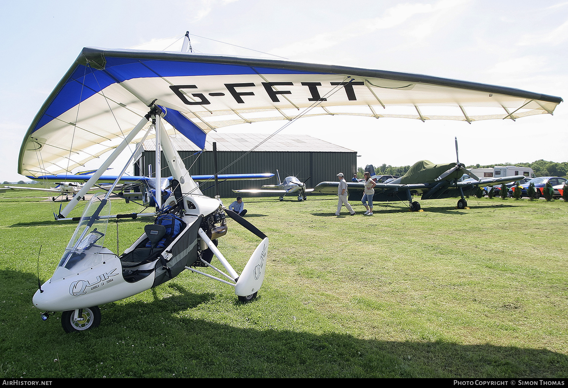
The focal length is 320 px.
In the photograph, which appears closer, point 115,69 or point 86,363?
point 86,363

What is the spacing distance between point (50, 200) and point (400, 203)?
27875mm

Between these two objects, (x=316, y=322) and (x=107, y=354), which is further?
(x=316, y=322)

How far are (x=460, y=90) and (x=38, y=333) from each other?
5.98 metres

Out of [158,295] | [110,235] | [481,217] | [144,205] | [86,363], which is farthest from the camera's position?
[481,217]

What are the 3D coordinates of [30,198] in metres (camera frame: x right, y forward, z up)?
(-31.05, 39.00, -0.53)

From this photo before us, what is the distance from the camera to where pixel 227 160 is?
3050 centimetres

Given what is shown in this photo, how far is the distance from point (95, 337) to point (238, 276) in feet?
5.97

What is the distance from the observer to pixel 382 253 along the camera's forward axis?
7.12 meters

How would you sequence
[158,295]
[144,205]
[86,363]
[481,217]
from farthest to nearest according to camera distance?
[481,217], [144,205], [158,295], [86,363]

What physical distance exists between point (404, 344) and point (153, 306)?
3.27 meters

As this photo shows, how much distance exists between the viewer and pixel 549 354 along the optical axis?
300cm

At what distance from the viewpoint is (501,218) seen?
39.9ft

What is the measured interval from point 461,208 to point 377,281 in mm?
12686

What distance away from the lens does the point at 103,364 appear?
2.99 metres

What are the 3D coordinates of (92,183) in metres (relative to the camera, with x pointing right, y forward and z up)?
(-2.70, 4.50, 0.14)

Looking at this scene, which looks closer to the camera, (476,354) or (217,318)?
(476,354)

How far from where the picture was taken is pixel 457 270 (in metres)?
5.68

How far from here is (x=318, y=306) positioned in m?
4.37

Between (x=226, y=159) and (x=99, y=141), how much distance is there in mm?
23323

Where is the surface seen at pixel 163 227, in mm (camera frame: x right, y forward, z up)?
(-1658, 4391, -467)

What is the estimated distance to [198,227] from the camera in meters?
4.79

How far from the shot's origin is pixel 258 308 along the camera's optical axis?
4.32m
